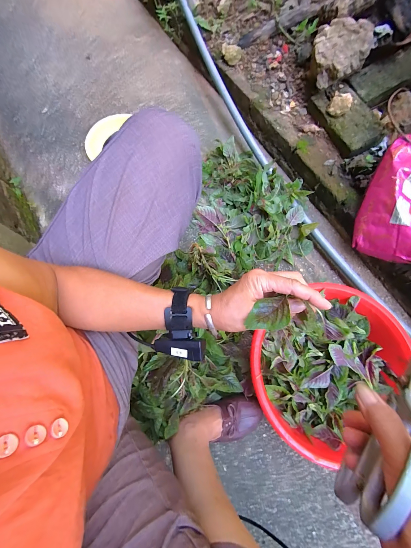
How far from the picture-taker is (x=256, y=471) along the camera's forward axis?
0.530m

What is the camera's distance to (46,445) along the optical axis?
158 mm

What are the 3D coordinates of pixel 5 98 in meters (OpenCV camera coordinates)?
(-0.763, -0.671, 0.864)

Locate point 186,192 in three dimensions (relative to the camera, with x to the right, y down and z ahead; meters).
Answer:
(-0.028, -0.119, 0.330)

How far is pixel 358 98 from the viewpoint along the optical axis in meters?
0.680

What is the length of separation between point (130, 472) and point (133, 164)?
0.390 metres

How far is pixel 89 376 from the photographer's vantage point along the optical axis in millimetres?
273

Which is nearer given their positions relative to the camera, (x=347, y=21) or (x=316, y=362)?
(x=316, y=362)

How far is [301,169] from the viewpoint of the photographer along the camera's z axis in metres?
0.708

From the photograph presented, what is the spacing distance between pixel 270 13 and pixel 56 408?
1.255 m

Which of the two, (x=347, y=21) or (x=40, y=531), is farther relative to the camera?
(x=347, y=21)

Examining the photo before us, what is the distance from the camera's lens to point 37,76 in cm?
87.9

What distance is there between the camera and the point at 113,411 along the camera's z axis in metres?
0.282

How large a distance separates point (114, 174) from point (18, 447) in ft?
0.916

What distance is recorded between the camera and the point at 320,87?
68.5cm

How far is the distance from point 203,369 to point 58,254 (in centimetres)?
36.0

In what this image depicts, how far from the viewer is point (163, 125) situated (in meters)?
0.288

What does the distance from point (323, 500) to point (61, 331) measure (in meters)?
0.676

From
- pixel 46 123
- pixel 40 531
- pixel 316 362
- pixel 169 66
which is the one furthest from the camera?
pixel 169 66

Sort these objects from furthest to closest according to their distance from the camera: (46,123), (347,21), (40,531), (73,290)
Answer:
(46,123)
(347,21)
(73,290)
(40,531)

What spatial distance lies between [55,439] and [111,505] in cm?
17.0

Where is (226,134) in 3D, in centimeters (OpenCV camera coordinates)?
(7.7, -51.5, 83.5)

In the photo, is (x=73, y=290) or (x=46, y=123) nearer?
(x=73, y=290)
